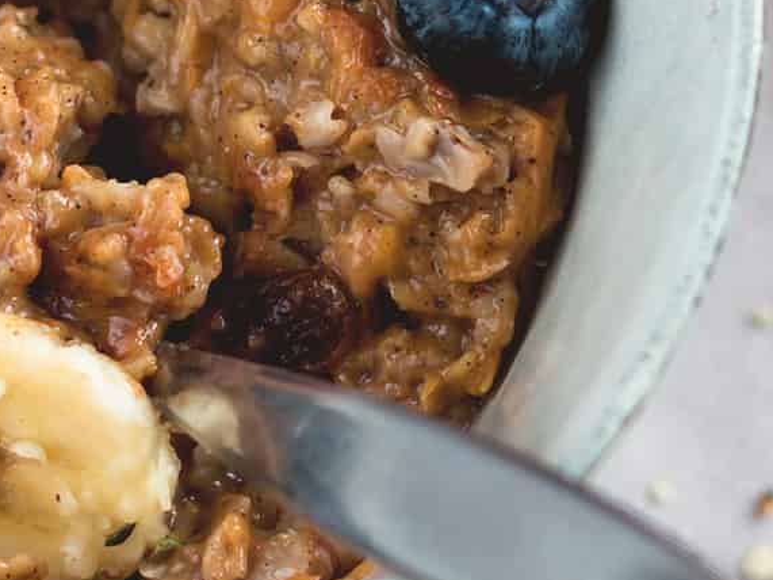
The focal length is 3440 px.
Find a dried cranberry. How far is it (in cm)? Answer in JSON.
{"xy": [284, 320], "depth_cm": 28.5}
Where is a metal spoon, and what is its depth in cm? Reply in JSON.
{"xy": [473, 521], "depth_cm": 25.4}
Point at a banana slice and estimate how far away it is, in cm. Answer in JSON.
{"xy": [2, 447], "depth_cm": 27.7}
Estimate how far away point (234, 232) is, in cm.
29.5
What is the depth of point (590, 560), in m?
0.25
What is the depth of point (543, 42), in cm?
28.2
